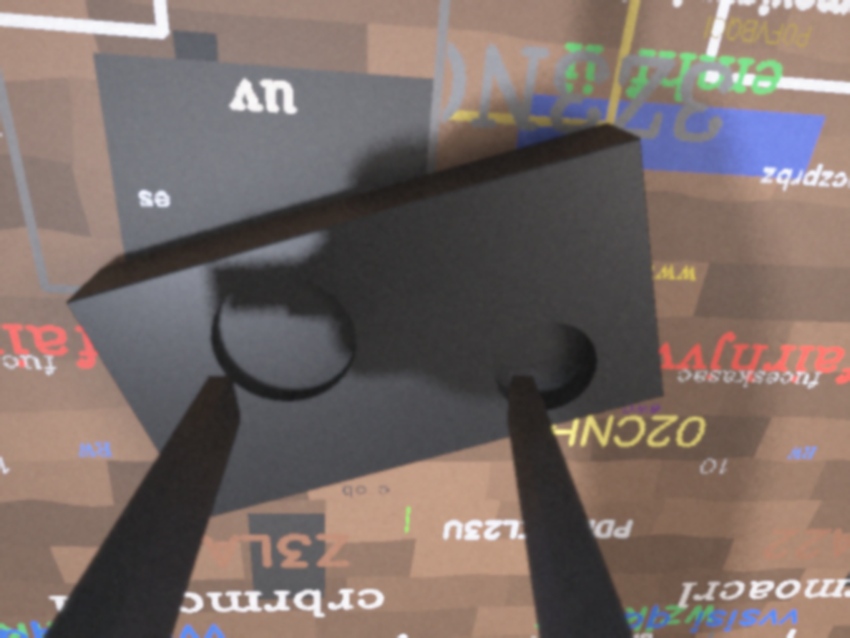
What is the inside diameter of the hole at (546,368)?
roughly 2.8 centimetres

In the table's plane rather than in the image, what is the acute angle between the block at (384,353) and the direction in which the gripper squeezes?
roughly 15°

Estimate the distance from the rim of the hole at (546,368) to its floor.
roughly 0.9 centimetres

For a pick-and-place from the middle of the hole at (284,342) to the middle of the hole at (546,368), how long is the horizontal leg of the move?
roughly 7.0 centimetres

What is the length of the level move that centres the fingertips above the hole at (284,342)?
roughly 2.3 centimetres

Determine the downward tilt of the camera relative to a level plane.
roughly 63°

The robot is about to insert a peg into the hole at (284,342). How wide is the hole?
roughly 3.6 centimetres

